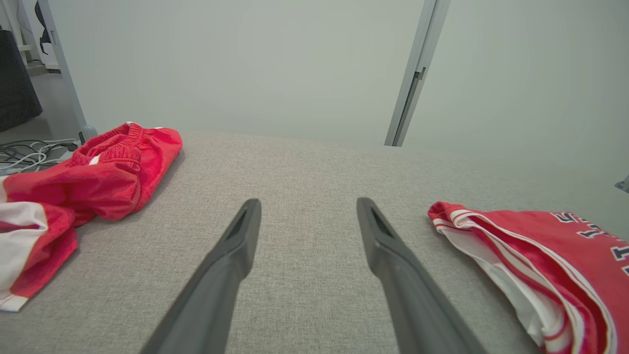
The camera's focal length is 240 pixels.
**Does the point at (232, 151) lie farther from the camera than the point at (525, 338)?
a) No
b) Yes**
b

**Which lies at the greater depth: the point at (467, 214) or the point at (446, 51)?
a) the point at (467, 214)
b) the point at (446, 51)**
b

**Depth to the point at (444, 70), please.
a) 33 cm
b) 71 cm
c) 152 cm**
b

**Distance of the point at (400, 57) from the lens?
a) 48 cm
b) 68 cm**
b

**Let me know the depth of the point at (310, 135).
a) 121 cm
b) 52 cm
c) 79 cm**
c

